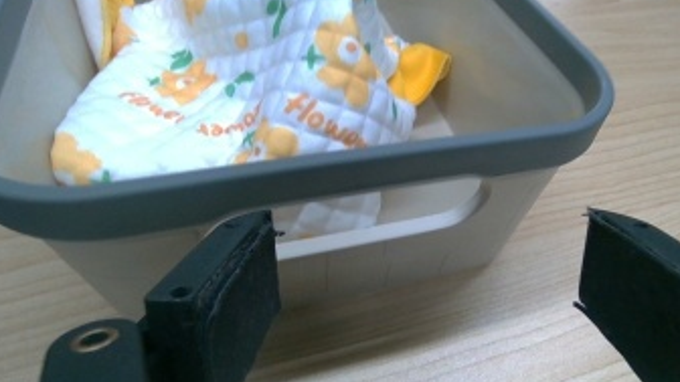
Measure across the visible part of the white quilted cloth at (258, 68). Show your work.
Physical span ~ 13.7 cm
Edge pixels: (83, 92), (394, 50)
Span in the image = sqrt((394 - 83)**2 + (92 - 50)**2) = 314 px
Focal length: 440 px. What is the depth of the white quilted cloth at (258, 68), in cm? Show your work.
Distance from the camera = focal length * physical span / span in the image = 440 * 13.7 / 314 = 19.2 cm
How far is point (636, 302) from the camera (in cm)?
8.2
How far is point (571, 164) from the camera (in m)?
0.255
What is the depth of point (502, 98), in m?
0.205
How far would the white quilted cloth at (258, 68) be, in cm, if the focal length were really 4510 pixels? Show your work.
Distance from the camera = focal length * physical span / span in the image = 4510 * 13.7 / 314 = 196.8 cm
